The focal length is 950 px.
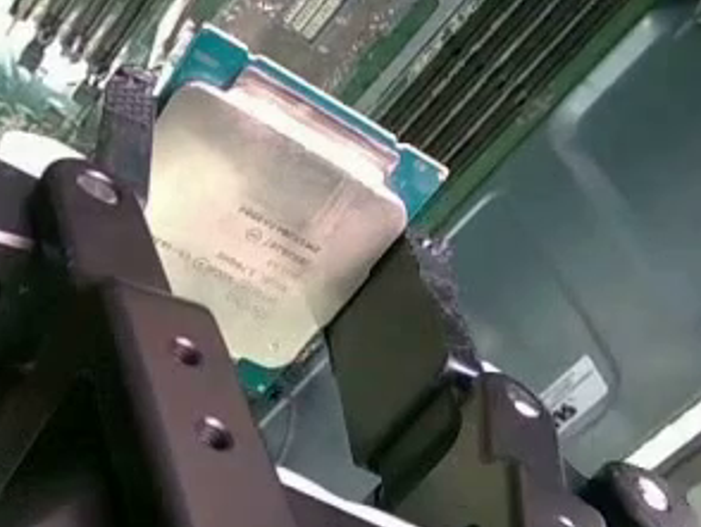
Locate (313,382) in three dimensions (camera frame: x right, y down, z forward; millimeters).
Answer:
(-15, 48, 382)

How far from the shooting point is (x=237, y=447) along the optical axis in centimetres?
7.8

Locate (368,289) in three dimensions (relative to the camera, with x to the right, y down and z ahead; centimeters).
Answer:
(0.2, 0.4, 15.5)

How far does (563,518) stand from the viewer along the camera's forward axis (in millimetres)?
99

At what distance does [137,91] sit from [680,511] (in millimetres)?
90

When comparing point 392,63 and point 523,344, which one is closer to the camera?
point 523,344

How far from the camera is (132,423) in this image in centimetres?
7.5

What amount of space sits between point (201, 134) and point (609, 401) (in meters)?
0.158

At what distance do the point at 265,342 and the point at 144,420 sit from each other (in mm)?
85

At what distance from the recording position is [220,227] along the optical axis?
14.5 cm

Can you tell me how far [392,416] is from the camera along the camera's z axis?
0.136m

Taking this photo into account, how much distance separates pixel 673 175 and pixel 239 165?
18.3 centimetres

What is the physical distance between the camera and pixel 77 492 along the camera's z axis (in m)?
0.073

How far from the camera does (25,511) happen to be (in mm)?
69

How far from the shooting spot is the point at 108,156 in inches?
4.79

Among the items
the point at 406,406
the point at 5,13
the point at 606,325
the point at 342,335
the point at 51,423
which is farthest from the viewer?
the point at 5,13

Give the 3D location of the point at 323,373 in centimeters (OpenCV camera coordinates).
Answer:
(-1.2, 4.3, 37.8)

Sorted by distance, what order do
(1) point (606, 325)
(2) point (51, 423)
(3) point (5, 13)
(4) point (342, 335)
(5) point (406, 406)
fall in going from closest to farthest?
1. (2) point (51, 423)
2. (5) point (406, 406)
3. (4) point (342, 335)
4. (1) point (606, 325)
5. (3) point (5, 13)

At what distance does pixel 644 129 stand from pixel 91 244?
0.807 ft

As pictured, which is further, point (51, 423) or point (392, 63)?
point (392, 63)

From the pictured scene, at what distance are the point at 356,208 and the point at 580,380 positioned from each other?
0.142m

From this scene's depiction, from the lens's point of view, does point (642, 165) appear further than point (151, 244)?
Yes

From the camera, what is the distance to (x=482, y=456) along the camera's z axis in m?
0.111
